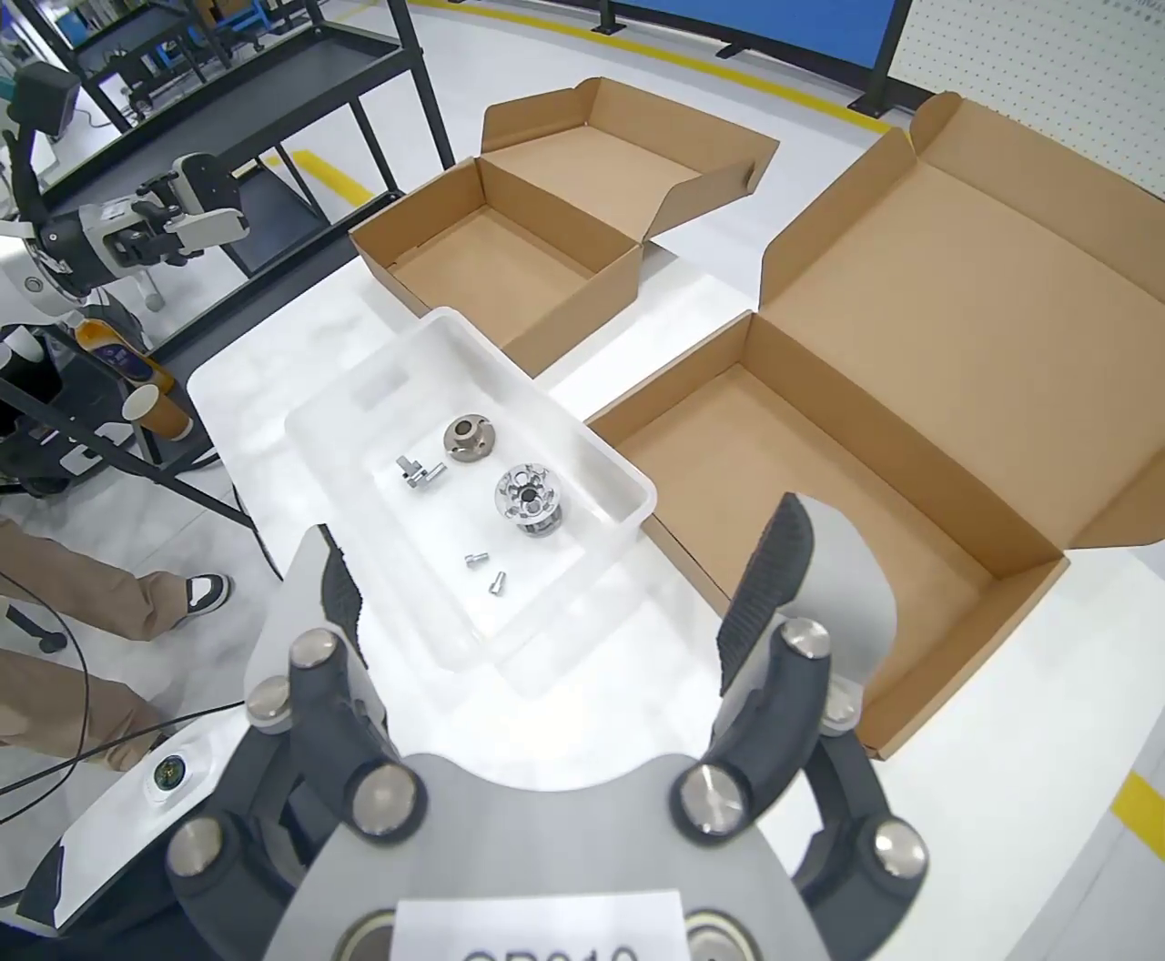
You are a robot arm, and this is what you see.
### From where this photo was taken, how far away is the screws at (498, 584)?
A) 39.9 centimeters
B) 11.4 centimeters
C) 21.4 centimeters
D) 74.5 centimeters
A

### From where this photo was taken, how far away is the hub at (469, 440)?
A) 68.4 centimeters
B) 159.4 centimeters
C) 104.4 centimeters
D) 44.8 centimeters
D

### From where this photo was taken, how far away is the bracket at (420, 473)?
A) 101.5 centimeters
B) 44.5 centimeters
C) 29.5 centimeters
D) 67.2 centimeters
B

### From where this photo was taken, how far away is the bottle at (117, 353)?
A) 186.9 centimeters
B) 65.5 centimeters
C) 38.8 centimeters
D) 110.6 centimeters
B

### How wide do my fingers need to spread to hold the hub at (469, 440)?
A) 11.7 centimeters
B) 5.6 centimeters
B

